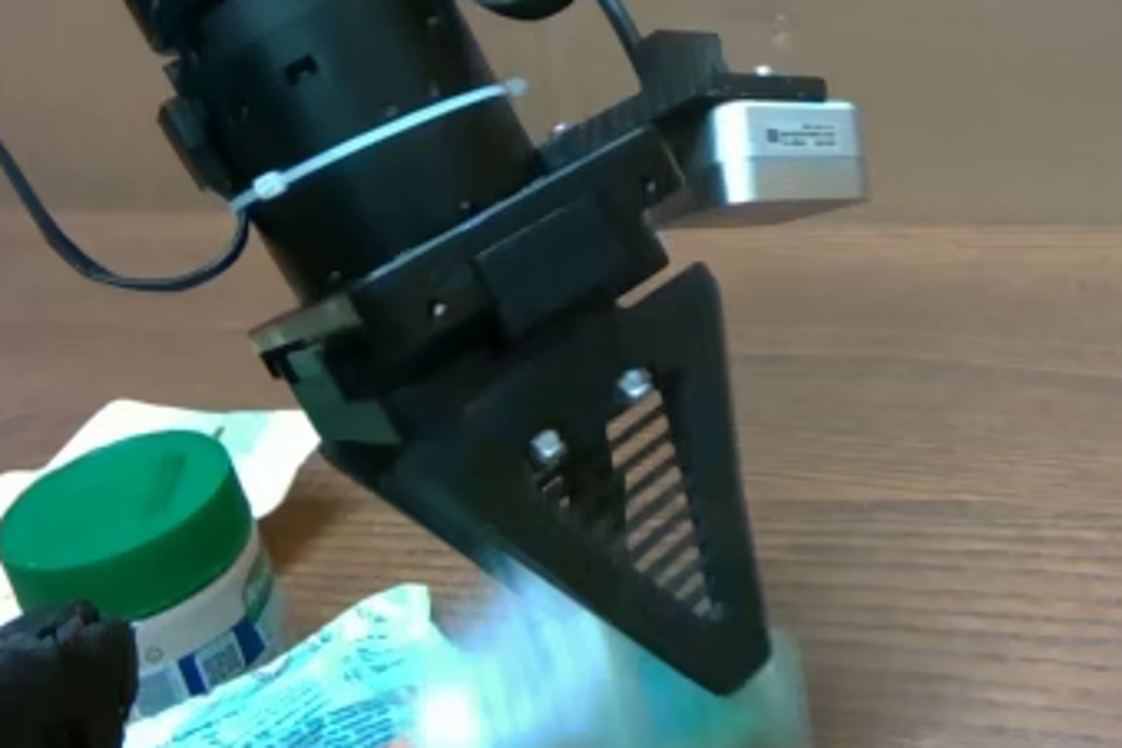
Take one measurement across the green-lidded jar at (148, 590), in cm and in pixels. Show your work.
Real span ≈ 8.0 cm
Opposite edges: (92, 455), (192, 693)
Apparent span = √((192 − 92)² + (693 − 455)²) = 258 px
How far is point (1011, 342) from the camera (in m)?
0.497
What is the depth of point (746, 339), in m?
0.530
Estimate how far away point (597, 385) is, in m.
0.213
